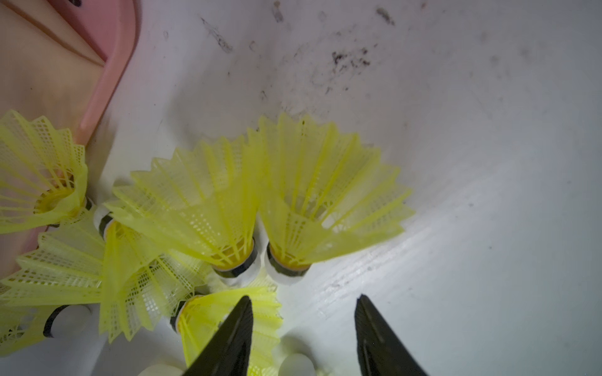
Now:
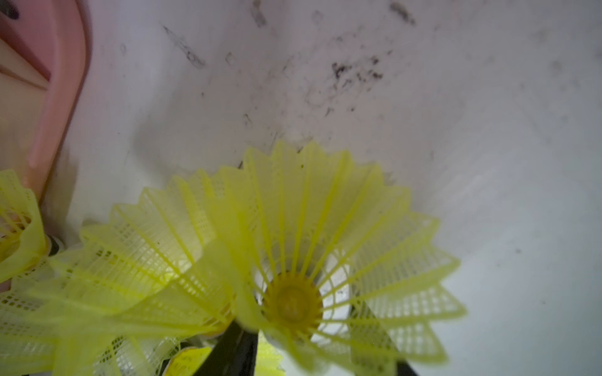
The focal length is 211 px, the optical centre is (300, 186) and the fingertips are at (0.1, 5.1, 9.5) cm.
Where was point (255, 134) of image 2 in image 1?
[269, 107]
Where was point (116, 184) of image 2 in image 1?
[148, 149]
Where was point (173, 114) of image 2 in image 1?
[203, 89]
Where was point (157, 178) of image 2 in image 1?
[185, 144]
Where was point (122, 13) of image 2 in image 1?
[168, 6]
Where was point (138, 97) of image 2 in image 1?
[174, 75]
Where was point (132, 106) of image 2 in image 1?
[169, 82]
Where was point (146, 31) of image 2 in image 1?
[186, 21]
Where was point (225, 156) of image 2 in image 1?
[242, 125]
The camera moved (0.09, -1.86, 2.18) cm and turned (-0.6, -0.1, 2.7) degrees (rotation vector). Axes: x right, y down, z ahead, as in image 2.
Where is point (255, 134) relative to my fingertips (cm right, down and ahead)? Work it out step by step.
Match in image 1: (269, 107)
Lens distortion: small, but non-square pixels can throw off triangulation
Estimated depth ≈ 8.8 cm
Right of the camera = (x − centre x) × depth / focal length = (255 − 300) × 8.8 / 211 = -1.9 cm
Down from the camera = (y − centre y) × depth / focal length = (134 − 186) × 8.8 / 211 = -2.2 cm
Offset = (right, down, depth) − fingertips = (-1.9, -2.2, 8.8) − (0.1, 5.1, 9.5) = (-2.0, -7.3, -0.7) cm
If I closed now, would that point be between the fingertips? no
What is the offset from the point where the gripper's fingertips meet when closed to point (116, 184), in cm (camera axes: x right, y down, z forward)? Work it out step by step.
Match in image 1: (148, 149)
Lens distortion: small
Without the rotation = (148, 149) rotated by (0.6, 0.1, -2.7) degrees = (147, 154)
Disparity in x = 147 − 116 = 31 px
Pixels from centre = 147 − 300 = -153 px
Depth = (focal length × move right − pixels from centre × move ahead) / disparity = (211 × 0.09 − (-153) × 2.18) / 31 = (18.99 − (-333.54)) / 31 = 352.53 / 31 = 11.4 cm
Right of the camera = (x − centre x) × depth / focal length = (116 − 300) × 11.4 / 211 = -9.9 cm
Down from the camera = (y − centre y) × depth / focal length = (184 − 186) × 11.4 / 211 = -0.1 cm
Offset = (right, down, depth) − fingertips = (-9.9, -0.1, 11.4) − (0.1, 5.1, 9.5) = (-10.0, -5.2, 1.9) cm
If I closed now, would that point be between the fingertips? no
